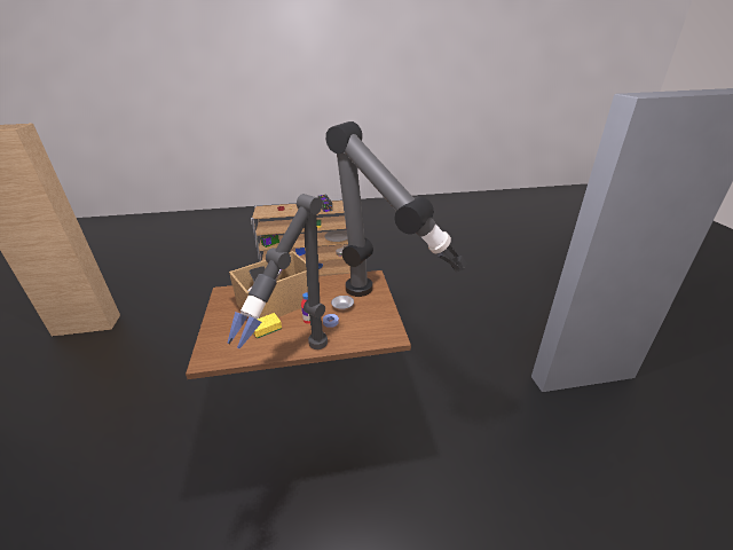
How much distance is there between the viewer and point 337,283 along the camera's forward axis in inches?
72.09

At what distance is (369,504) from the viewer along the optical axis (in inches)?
68.31

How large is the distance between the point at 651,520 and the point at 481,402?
0.86 metres

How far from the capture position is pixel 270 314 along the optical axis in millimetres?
1569

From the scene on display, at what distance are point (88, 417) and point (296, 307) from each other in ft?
5.02

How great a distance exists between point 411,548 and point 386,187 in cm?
146.7

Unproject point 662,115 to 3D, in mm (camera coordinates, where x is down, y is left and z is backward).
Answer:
(-615, -1139, -1467)

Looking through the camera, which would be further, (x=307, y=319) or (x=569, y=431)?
(x=569, y=431)

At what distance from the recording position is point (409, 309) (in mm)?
2966

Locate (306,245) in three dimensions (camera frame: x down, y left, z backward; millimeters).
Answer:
(-95, 196, -1245)

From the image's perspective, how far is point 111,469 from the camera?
1.90 m

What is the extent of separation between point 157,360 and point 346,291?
5.266 ft

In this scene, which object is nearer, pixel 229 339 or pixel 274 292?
pixel 229 339

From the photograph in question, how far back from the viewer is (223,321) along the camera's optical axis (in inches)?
63.05

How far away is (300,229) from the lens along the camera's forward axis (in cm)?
119.1

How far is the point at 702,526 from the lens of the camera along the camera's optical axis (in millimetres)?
1632

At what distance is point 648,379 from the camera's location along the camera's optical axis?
2.32 metres

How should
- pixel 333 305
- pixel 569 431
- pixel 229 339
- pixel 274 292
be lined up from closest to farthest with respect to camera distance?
1. pixel 229 339
2. pixel 274 292
3. pixel 333 305
4. pixel 569 431

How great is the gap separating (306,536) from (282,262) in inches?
48.65

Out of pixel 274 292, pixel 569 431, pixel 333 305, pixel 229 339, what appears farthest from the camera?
pixel 569 431

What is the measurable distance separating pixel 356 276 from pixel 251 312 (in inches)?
25.76

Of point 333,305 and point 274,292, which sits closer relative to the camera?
point 274,292

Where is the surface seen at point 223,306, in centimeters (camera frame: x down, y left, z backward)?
(14.0, 63.3, -169.1)
